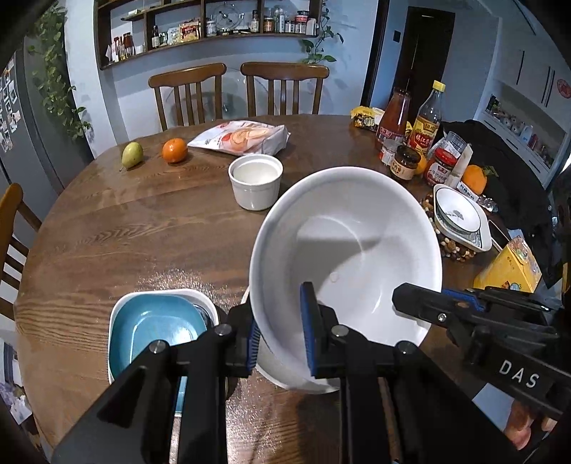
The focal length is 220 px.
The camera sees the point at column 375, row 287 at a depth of 6 in.
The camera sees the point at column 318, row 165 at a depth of 18 in.
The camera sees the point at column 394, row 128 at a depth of 18 in.
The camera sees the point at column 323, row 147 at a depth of 20 in.
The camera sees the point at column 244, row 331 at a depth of 3 in.
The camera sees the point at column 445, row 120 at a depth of 77 in.
